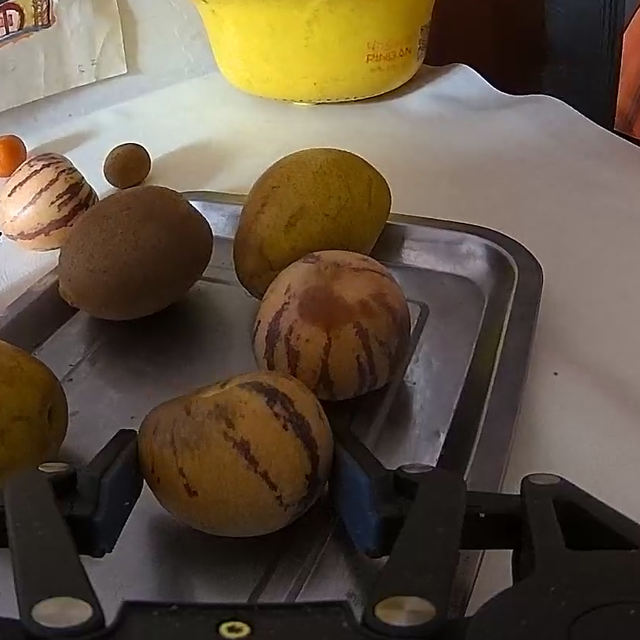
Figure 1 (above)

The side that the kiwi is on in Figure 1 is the left.
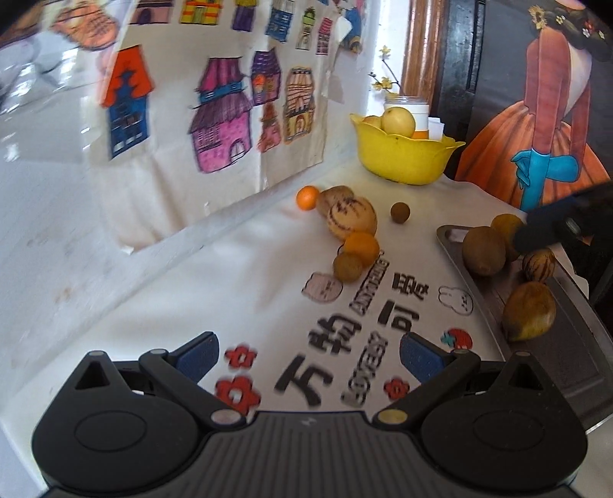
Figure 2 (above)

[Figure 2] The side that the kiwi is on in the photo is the right.
